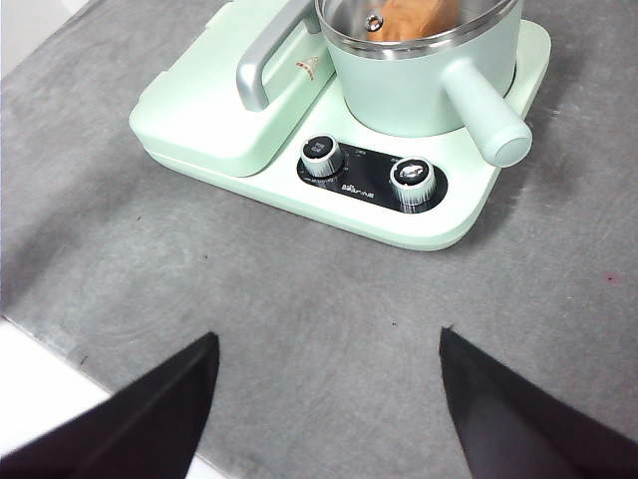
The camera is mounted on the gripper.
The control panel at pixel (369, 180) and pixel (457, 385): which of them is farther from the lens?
The control panel at pixel (369, 180)
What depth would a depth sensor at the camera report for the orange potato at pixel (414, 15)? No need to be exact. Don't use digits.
Thirty-four centimetres
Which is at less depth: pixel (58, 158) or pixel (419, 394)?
Pixel (419, 394)
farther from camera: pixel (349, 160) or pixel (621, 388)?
Pixel (349, 160)
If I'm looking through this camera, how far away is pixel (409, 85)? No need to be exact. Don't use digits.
Thirty-three centimetres
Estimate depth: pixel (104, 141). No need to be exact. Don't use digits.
Fifty-nine centimetres
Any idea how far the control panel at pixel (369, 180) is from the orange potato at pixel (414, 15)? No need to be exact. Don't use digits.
Thirteen centimetres
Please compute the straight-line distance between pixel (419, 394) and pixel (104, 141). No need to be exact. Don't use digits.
Fifty centimetres
